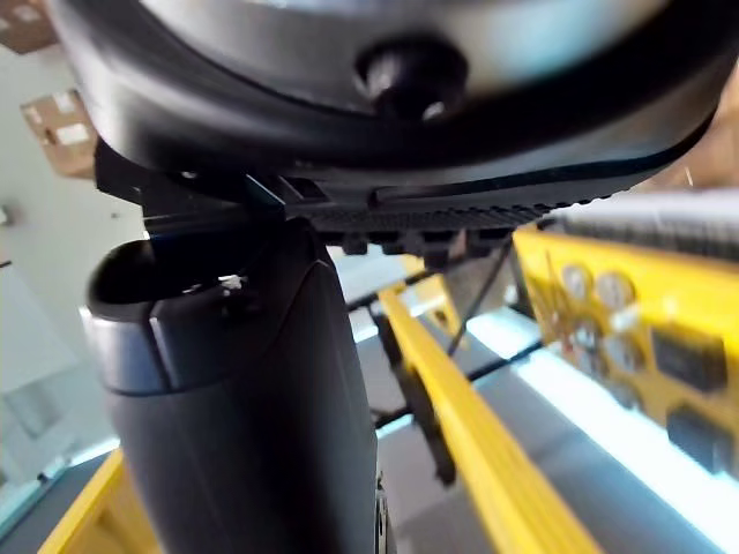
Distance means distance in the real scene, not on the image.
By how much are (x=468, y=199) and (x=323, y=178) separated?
33 millimetres

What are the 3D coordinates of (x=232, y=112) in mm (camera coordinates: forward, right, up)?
(53, -22, 26)

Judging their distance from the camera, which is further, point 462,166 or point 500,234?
point 500,234

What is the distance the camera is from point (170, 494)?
0.056m

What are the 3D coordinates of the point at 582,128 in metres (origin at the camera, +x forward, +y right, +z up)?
(0.056, 0.033, 0.025)

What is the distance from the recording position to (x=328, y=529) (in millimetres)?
69

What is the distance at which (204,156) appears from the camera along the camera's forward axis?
0.061 m

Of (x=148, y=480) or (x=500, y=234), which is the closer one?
(x=148, y=480)

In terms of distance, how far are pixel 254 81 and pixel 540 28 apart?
0.041m

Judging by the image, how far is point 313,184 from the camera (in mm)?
71

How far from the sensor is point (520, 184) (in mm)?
75

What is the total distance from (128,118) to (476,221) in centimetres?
7.6

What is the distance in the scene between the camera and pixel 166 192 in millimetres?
67

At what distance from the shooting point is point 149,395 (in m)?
0.052

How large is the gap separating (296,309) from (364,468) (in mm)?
47

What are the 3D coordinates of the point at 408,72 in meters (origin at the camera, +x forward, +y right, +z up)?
(0.049, 0.004, 0.030)

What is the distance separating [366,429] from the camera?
9.3 cm

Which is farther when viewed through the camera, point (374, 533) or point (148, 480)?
point (374, 533)

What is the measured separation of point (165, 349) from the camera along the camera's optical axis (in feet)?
0.162

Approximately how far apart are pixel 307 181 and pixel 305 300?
0.95 inches
